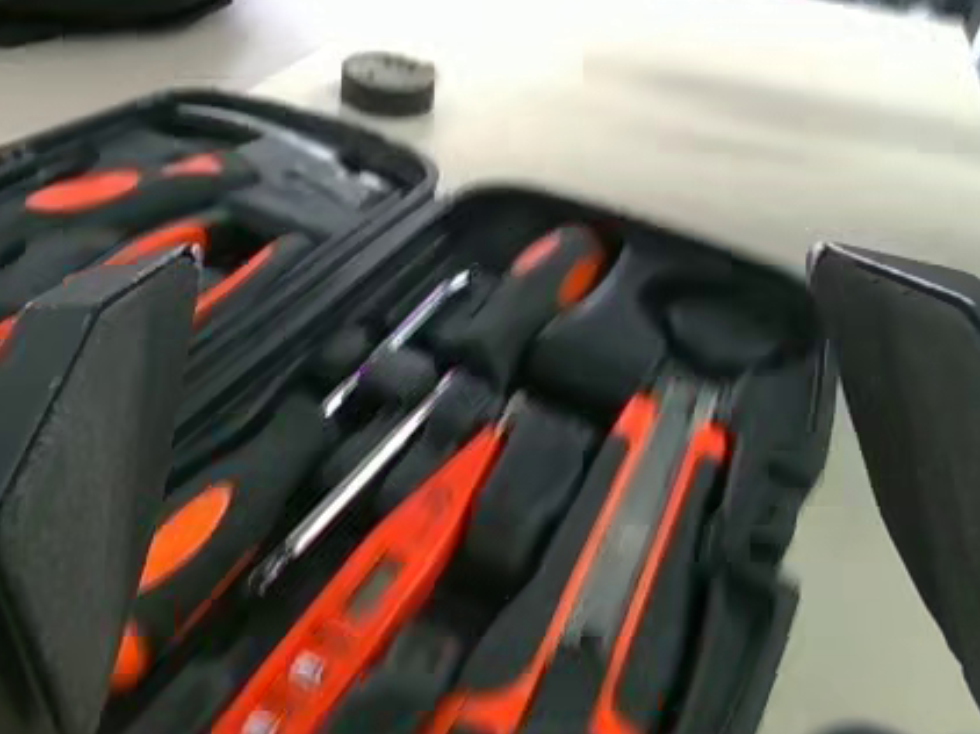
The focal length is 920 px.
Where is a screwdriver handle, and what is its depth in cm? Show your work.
Position in the image: (560, 268)
Opposite edges: (504, 276), (552, 320)
Size in pixels = sqrt((552 - 504)^2 + (320 - 276)^2) = 65 px
Real size ≈ 2.1 cm
Distance = focal length * real size / size in pixels = 920 * 2.1 / 65 = 29.7 cm
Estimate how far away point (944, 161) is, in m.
0.482
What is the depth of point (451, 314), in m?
0.286
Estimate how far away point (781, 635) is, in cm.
18.7
